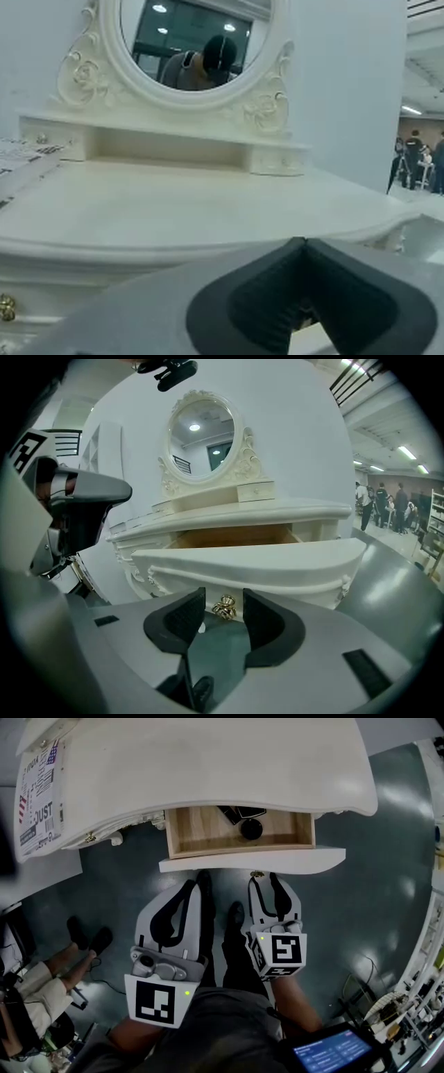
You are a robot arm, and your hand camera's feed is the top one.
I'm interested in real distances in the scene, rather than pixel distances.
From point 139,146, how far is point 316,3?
2.404 feet

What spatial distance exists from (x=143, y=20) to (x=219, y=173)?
47.7 cm

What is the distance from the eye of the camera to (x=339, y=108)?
65.1 cm

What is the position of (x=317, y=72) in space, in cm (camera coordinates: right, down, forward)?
(31.3, -36.4, 59.4)

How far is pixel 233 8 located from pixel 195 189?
1.809ft

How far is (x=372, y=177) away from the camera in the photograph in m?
0.794

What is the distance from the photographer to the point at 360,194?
409 mm

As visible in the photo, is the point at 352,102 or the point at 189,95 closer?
the point at 189,95

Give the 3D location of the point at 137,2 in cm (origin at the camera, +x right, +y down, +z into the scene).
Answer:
(-28.3, -46.1, 47.7)

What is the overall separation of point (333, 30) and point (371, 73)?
0.909ft

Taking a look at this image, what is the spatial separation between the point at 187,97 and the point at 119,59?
8.06 inches

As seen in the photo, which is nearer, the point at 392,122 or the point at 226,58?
the point at 226,58

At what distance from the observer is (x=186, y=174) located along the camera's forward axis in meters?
0.482

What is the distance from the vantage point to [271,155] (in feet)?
1.684

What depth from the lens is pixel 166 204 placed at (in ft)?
1.070

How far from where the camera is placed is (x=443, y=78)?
2051mm

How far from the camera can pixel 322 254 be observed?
88 mm

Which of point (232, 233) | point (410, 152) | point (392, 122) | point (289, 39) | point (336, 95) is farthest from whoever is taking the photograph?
point (410, 152)

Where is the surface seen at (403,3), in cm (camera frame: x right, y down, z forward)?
(90.8, -95.6, 55.9)

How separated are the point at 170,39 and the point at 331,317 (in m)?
0.671

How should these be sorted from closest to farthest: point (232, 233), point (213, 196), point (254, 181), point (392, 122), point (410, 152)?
point (232, 233) < point (213, 196) < point (254, 181) < point (392, 122) < point (410, 152)

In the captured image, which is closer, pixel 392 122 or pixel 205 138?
pixel 205 138

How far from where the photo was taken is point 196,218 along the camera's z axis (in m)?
0.290
